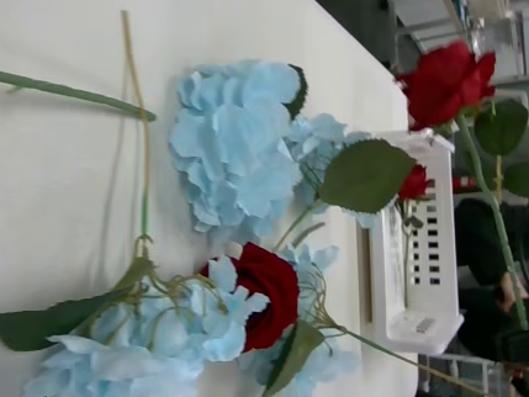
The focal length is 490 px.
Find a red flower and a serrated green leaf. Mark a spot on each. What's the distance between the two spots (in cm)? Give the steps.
Red flower: at (255, 269), depth ≈ 41.0 cm
Serrated green leaf: at (369, 176), depth ≈ 53.8 cm
Difference in the image plane ≈ 14.9 cm
Depth difference = 53.8 - 41.0 = 12.8 cm
Total distance = √(difference in the image plane² + depth difference²) = √(14.9² + 12.8²) = 19.6 cm
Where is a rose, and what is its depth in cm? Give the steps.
Position in the image: (416, 190)
Edges: (408, 199), (424, 168)
Apparent size = √((424 - 408)² + (199 - 168)²) = 35 px
True size ≈ 6.4 cm
Depth = focal length × true size / apparent size = 490 × 6.4 / 35 = 89.6 cm
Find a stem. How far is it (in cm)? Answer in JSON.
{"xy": [132, 111], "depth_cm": 36.8}
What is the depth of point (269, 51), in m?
0.576
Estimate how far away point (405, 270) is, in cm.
101.7
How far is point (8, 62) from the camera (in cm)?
28.7
